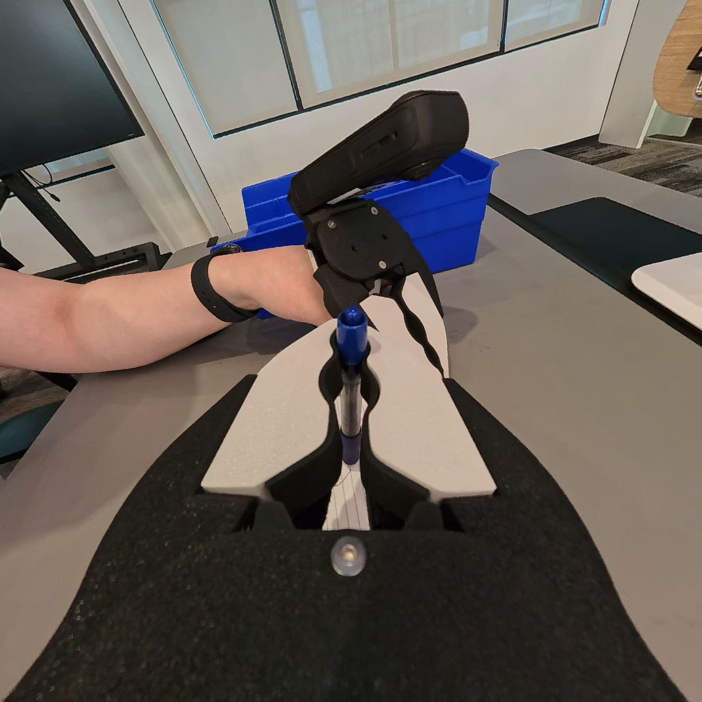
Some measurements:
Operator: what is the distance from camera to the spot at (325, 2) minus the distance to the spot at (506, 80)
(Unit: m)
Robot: -0.34
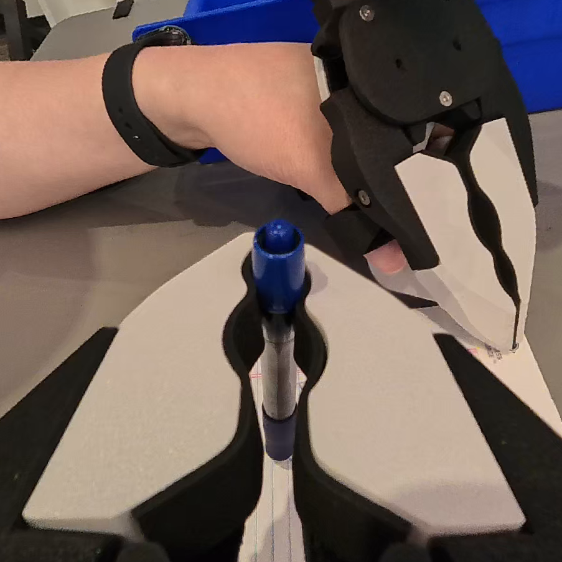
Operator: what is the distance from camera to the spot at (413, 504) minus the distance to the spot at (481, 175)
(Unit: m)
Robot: -0.14
